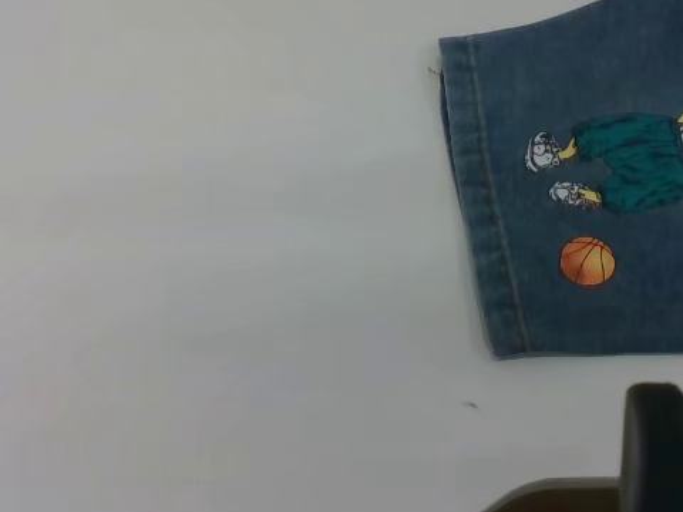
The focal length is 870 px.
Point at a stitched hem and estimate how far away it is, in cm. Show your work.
Location: (498, 290)
Endpoints: (460, 201), (494, 195)
Size in the image = √((494 − 460)² + (201 − 195)²) = 35 px
Real size ≈ 1.7 cm
Distance from the camera = focal length × real size / size in the image = 870 × 1.7 / 35 = 42.3 cm
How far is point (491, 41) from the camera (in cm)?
46.9
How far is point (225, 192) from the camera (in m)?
0.43
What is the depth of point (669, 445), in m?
0.11
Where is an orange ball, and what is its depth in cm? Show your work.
Location: (586, 259)
Endpoints: (561, 262), (615, 262)
Size in the image = 615 − 561 = 54 px
Real size ≈ 2.5 cm
Distance from the camera = focal length × real size / size in the image = 870 × 2.5 / 54 = 40.3 cm
